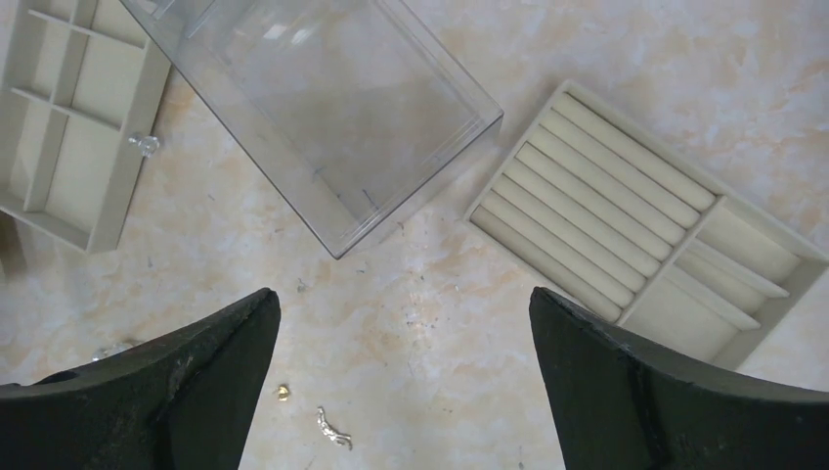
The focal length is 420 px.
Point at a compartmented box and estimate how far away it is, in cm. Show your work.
Position in the image: (634, 232)
Endpoints: (513, 150), (772, 327)
Apparent size = √((772 - 513)² + (327 - 150)²) = 314 px
Physical size ≈ 23.1 cm
Depth = focal length · physical size / apparent size = 420 · 23.1 / 314 = 30.9 cm
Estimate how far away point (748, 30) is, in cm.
31.4
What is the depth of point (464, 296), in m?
0.359
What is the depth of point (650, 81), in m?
0.326
